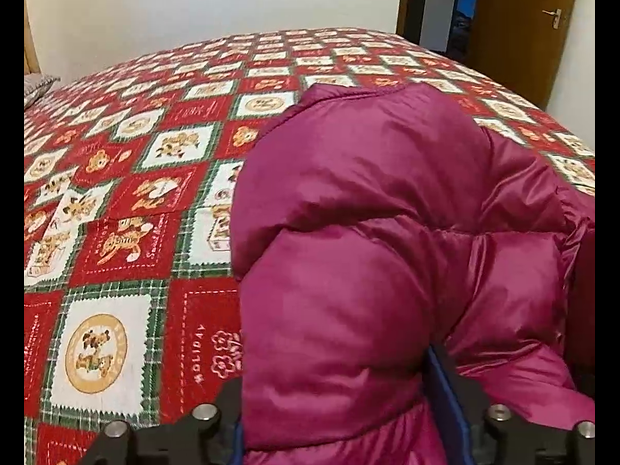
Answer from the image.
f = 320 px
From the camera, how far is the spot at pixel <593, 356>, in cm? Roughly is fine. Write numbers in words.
nine centimetres
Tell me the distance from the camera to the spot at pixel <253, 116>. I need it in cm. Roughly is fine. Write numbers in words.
thirty-five centimetres
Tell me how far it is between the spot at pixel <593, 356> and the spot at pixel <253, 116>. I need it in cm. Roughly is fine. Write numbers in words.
thirty-seven centimetres
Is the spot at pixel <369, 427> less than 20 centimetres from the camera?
yes
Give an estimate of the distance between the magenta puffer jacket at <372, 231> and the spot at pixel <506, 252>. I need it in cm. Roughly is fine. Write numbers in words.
seven centimetres
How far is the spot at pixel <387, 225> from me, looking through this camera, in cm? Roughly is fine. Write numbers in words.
nine centimetres
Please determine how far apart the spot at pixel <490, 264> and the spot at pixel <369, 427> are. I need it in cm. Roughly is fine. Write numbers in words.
eight centimetres
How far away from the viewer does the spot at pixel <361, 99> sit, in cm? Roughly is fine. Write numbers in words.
eleven centimetres
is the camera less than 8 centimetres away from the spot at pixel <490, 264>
no
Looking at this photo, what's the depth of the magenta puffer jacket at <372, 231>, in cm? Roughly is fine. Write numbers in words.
nine centimetres
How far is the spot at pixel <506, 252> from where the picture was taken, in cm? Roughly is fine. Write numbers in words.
eleven centimetres
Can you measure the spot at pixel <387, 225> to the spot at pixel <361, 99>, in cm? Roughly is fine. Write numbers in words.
five centimetres
